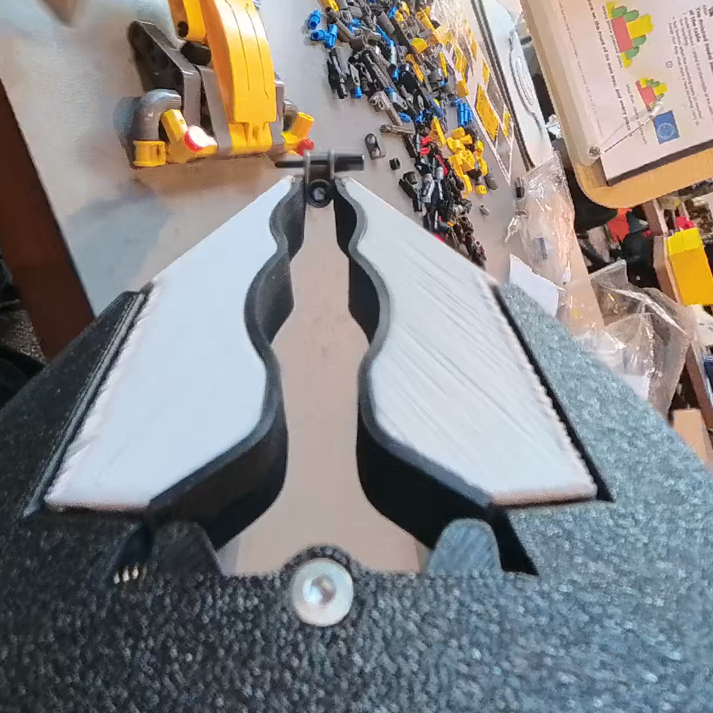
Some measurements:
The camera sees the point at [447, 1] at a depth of 0.48 meters.
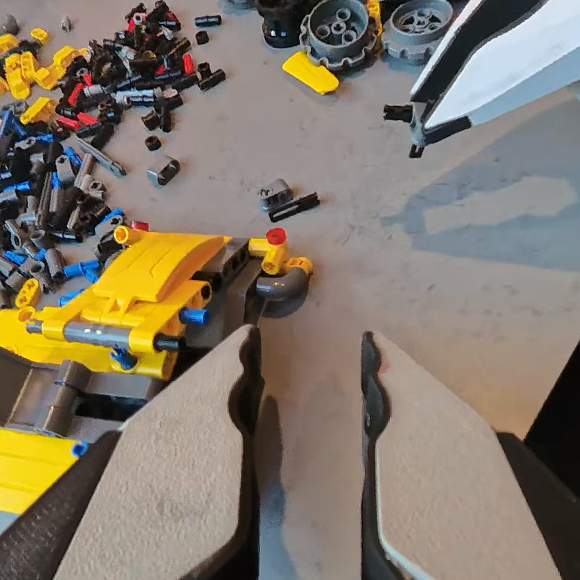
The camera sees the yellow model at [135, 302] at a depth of 0.16 meters.
